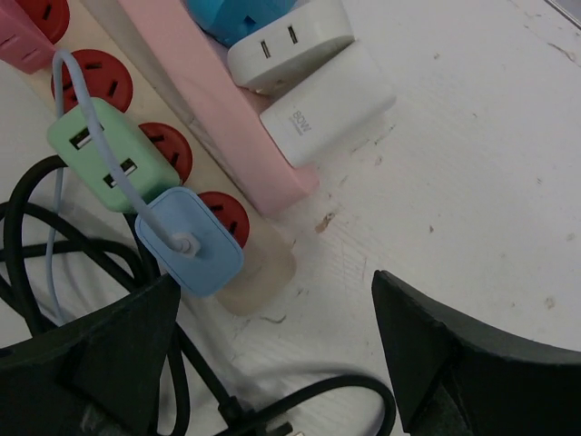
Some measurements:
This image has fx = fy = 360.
In this image, the depth of the surface at x=342, y=176 is roughly 0.22 m.
Going straight from the surface at x=509, y=182 to the light-blue plug at x=191, y=240 covers 0.20 m.
Relative to the camera, the cream power strip at x=263, y=268 sits at a depth of 0.21 m.
Of the light-blue plug at x=191, y=240 and the surface at x=546, y=153, the one with the larger depth is the surface at x=546, y=153.
In camera coordinates, the surface at x=536, y=141 has a depth of 0.23 m.
